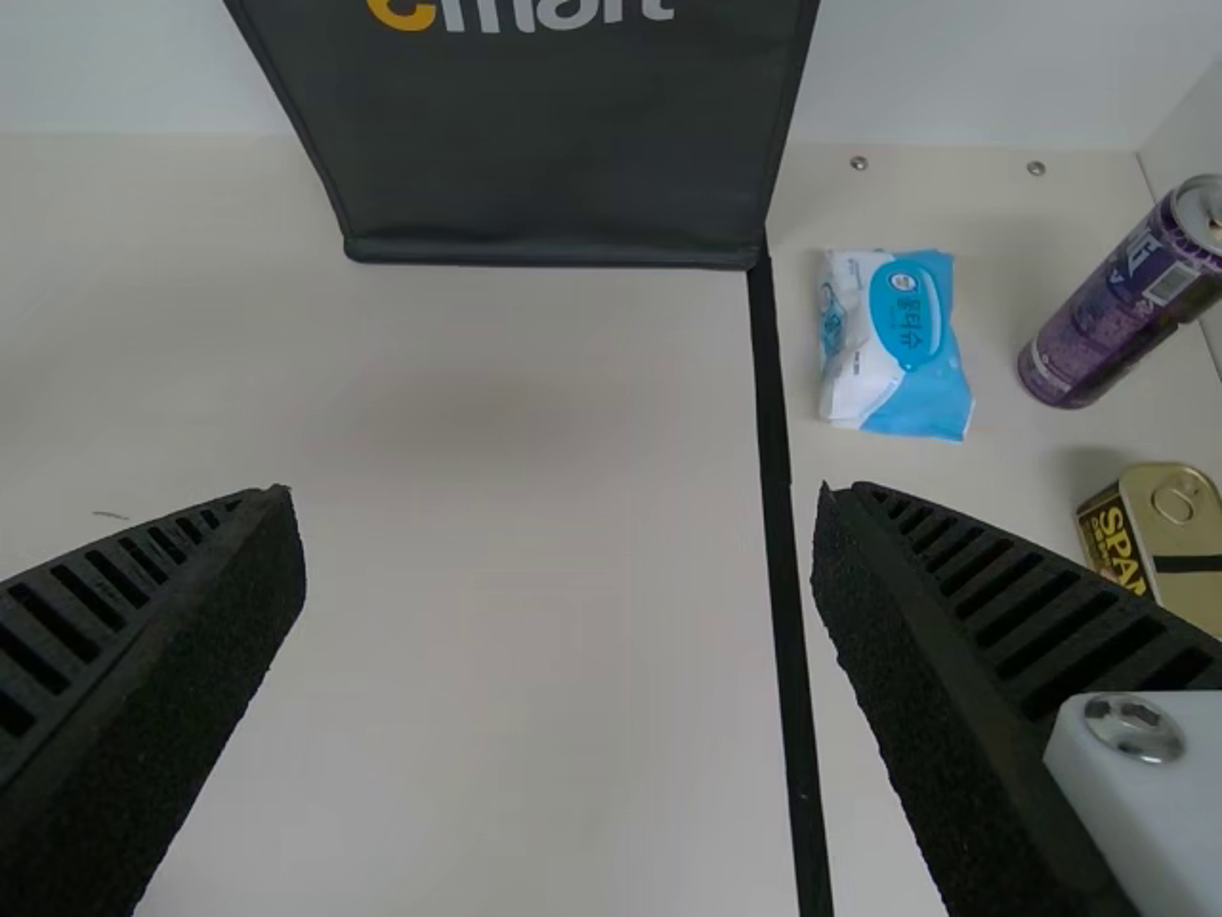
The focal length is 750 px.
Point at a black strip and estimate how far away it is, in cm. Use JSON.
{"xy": [783, 574], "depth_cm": 44.7}
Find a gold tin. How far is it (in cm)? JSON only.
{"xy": [1169, 535], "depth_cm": 41.3}
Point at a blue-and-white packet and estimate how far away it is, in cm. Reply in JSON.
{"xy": [900, 346], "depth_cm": 44.9}
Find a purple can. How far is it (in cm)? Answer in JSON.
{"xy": [1123, 308], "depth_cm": 41.2}
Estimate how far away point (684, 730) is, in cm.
40.9
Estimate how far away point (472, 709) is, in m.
0.411
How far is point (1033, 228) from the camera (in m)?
0.564
